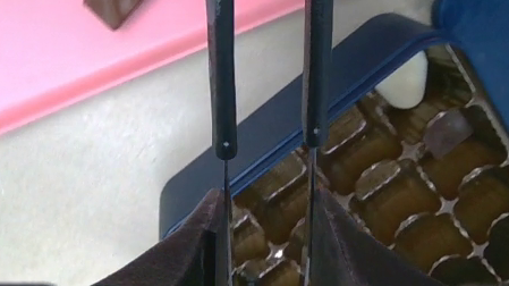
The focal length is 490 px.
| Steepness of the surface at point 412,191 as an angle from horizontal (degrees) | 32 |
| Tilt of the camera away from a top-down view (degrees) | 26 |
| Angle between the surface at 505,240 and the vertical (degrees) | 83 |
